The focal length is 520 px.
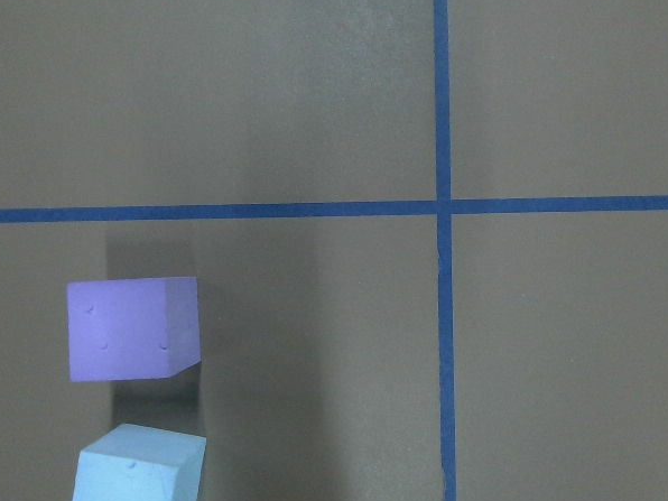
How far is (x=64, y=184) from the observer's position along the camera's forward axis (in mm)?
380

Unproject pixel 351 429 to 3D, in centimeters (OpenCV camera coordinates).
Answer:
(1.2, 12.6, 36.2)

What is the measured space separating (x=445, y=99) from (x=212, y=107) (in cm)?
16.7

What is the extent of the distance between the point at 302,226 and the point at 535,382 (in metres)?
0.195

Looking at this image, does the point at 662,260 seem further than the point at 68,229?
No

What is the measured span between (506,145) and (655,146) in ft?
0.334

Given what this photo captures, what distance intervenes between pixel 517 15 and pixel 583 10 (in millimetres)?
46

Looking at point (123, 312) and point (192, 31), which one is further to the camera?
point (192, 31)

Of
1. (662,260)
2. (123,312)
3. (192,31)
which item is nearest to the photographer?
(123,312)

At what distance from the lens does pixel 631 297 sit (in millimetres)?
353

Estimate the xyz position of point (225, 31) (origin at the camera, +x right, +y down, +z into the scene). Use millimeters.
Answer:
(-78, -158, 375)

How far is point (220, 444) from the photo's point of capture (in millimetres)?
368

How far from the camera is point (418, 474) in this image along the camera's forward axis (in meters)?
0.358

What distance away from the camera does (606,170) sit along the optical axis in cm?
35.6

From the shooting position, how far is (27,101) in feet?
1.258

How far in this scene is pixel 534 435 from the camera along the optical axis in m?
0.354

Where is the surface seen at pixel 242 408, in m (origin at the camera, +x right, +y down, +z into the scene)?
(-0.065, 0.112, 0.367)

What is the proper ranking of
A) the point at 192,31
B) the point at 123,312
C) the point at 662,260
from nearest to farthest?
the point at 123,312
the point at 662,260
the point at 192,31

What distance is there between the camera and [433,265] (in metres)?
0.362

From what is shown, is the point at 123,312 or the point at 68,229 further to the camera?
the point at 68,229

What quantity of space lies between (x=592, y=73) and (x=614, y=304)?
161 millimetres

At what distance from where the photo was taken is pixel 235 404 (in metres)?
0.368

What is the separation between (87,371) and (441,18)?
330 mm
